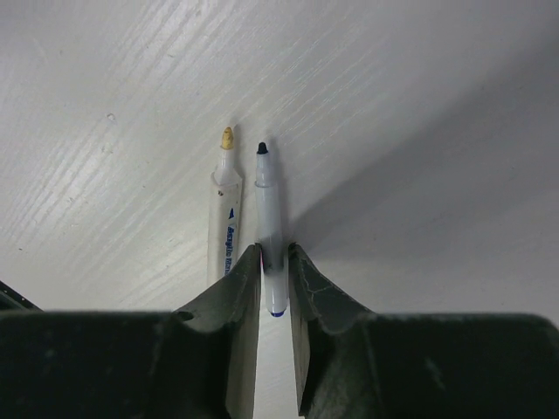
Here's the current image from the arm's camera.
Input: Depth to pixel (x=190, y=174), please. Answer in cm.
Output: Around 14.0 cm.
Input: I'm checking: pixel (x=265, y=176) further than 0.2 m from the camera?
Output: No.
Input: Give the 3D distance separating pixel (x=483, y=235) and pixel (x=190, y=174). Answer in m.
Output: That's roughly 0.117 m.
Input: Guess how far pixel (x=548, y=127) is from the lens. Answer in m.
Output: 0.106 m.
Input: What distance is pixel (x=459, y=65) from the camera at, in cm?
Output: 10.2 cm, roughly.
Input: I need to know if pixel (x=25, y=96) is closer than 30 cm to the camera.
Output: Yes.
